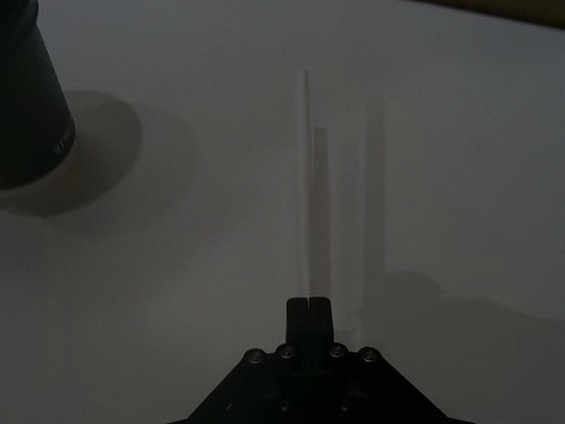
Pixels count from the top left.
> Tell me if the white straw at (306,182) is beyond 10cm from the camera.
yes
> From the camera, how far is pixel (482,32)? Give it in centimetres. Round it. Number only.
32
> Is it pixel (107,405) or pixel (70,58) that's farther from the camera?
pixel (70,58)
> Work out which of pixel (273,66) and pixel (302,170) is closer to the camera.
pixel (302,170)
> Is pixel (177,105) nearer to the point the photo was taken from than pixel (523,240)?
no
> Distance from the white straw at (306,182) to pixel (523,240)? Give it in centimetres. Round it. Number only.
12
